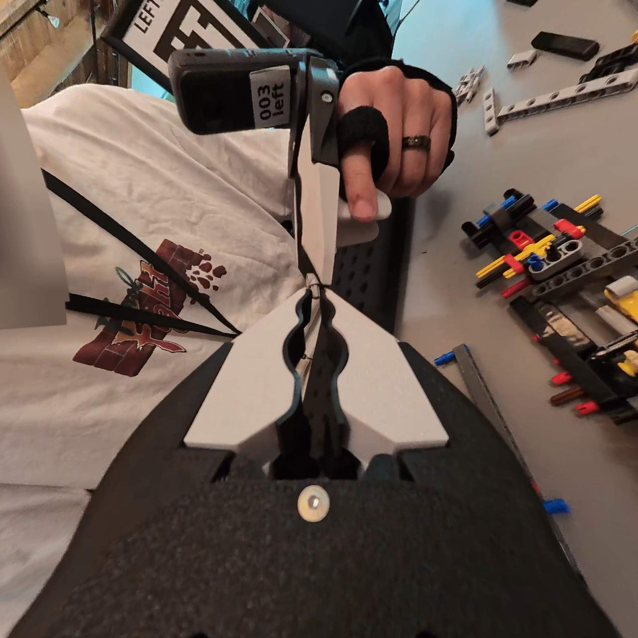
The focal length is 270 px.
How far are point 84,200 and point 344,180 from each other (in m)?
0.257

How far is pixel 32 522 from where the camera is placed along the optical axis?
222mm

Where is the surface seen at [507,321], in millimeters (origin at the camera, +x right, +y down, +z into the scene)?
(119, 2, 169)

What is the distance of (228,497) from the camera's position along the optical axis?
5.0 cm

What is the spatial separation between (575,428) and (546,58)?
0.950ft

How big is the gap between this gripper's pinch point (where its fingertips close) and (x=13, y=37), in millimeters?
5715

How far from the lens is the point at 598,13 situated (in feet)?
0.650

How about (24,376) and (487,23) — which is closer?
(24,376)

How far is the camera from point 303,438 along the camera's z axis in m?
0.250

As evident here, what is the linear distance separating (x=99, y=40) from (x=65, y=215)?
6396mm

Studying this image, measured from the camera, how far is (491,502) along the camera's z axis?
53 mm

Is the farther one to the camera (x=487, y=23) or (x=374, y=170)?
(x=487, y=23)

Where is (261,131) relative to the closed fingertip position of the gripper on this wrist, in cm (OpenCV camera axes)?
(-8.3, -25.5, 23.3)

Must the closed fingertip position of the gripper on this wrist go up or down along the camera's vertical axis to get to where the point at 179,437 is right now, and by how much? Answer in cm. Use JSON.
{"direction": "down", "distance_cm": 4.4}

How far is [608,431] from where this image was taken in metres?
0.119

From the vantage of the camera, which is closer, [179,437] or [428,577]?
[428,577]

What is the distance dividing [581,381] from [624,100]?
7.02 inches

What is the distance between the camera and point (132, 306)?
0.263 m

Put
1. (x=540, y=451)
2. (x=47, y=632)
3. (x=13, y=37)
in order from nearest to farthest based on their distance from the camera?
(x=47, y=632), (x=540, y=451), (x=13, y=37)

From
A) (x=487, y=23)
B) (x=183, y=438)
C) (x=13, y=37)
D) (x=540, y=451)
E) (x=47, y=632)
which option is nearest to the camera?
(x=47, y=632)

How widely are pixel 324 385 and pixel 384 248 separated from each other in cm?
14.6

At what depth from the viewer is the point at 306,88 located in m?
0.163

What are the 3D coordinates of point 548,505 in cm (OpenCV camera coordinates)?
(10.4, 8.4, 12.1)

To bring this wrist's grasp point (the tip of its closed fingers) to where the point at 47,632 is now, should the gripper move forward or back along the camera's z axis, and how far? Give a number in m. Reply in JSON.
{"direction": "back", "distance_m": 0.115}

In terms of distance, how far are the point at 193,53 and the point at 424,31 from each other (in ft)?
1.532

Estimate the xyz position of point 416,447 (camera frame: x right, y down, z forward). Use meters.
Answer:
(0.023, 0.030, 0.063)

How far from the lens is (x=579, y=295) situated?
0.140m
